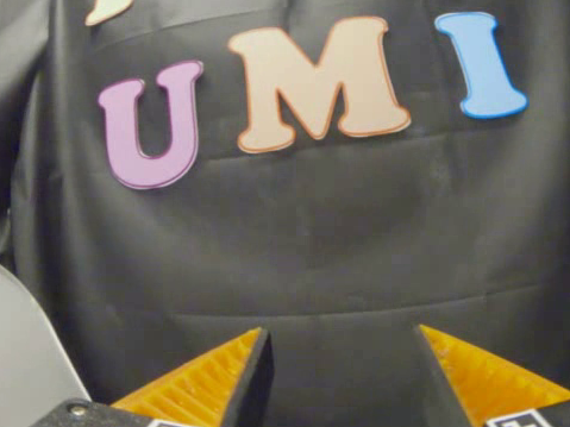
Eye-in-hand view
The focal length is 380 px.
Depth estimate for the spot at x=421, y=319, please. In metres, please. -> 0.65 metres from the camera.
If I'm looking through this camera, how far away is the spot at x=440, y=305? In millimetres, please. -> Its depth is about 648 millimetres.
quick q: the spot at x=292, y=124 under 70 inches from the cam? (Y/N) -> Y
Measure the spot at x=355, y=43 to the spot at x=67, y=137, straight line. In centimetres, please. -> It's about 75 centimetres.
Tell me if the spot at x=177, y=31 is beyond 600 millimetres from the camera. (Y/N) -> Y
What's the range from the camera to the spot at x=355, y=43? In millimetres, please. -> Roughly 719 millimetres.
